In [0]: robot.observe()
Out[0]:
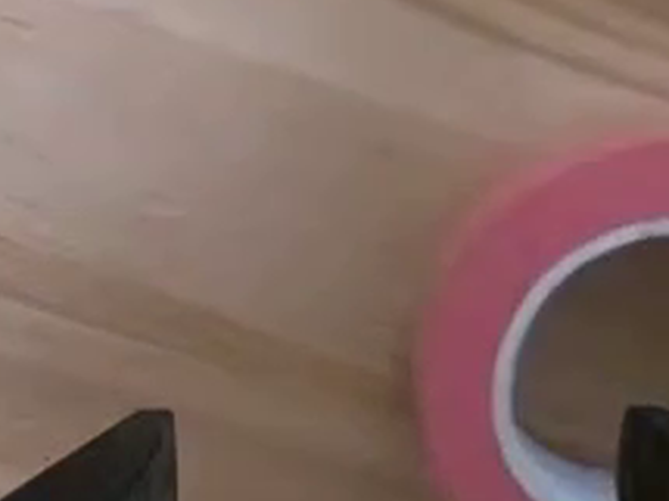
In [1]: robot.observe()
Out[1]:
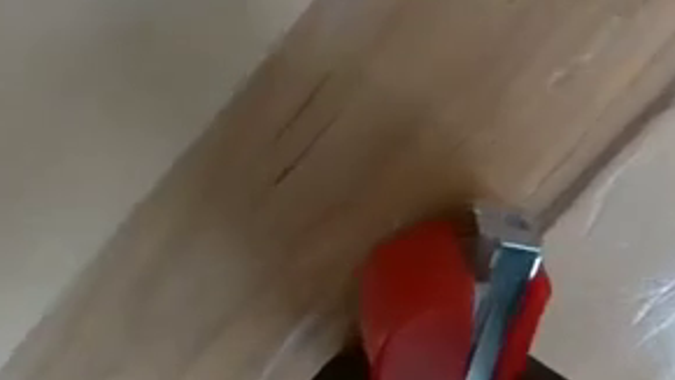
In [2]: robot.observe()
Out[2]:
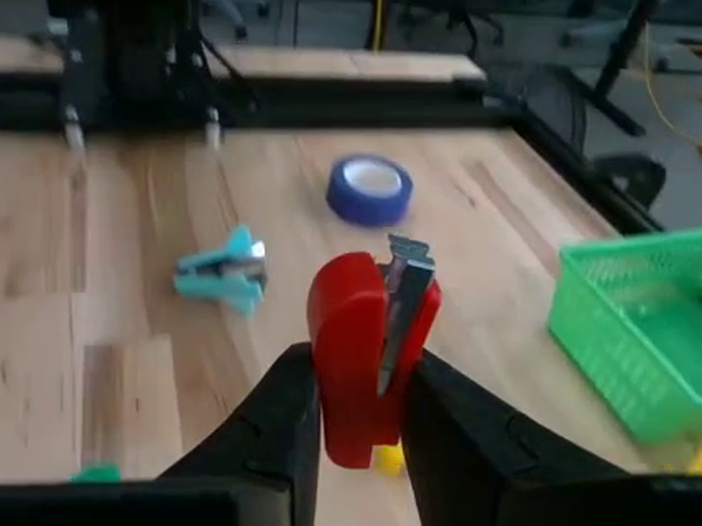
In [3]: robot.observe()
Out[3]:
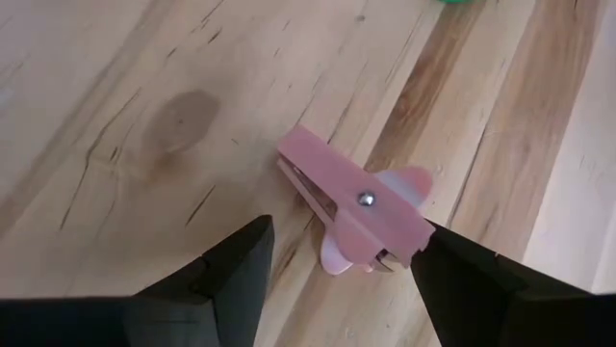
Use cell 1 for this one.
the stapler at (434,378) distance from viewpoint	81 mm
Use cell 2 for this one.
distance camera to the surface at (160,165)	405 mm
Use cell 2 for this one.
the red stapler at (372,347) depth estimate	89 mm
